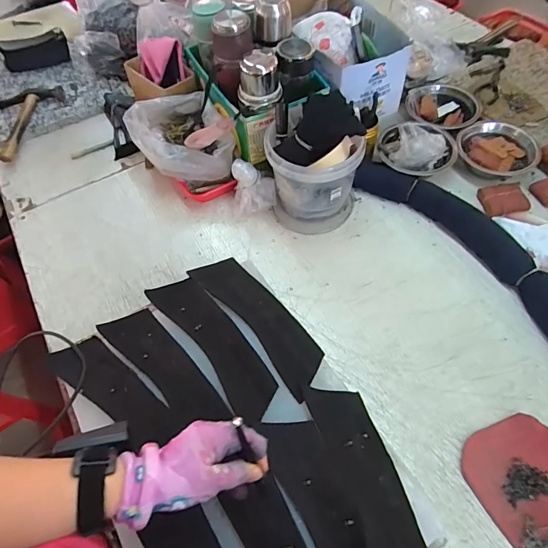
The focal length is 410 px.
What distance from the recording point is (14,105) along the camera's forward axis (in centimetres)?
95.2

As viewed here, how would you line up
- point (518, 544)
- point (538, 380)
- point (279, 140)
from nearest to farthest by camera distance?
point (518, 544) → point (538, 380) → point (279, 140)

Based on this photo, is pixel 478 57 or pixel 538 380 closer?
pixel 538 380

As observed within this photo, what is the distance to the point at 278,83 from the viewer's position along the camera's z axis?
0.681m

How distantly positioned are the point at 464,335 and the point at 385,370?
13.4 cm

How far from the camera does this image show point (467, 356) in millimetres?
590

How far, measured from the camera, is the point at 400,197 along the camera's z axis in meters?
0.737

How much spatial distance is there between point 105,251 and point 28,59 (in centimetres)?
70.2

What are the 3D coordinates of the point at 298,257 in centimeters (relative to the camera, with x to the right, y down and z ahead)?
(4.3, -2.8, 70.1)

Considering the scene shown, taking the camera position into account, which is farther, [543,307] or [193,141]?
[193,141]

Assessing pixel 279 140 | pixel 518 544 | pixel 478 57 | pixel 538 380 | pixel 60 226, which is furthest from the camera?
pixel 478 57

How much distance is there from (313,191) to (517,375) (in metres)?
0.396

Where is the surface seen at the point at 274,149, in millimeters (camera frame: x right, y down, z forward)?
(0, -201, 655)

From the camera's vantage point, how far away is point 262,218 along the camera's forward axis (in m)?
0.749

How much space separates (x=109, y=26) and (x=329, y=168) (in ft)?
2.347

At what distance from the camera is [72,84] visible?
99.2 centimetres

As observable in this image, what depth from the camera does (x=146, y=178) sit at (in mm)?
837

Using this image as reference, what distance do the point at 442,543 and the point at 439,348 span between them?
241 millimetres

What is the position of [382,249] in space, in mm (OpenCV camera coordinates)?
(187, -42, 700)

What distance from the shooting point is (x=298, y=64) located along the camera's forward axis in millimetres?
670

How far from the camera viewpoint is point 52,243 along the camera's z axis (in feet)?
2.470

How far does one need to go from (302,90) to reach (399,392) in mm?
532

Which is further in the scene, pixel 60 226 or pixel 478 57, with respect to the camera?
pixel 478 57
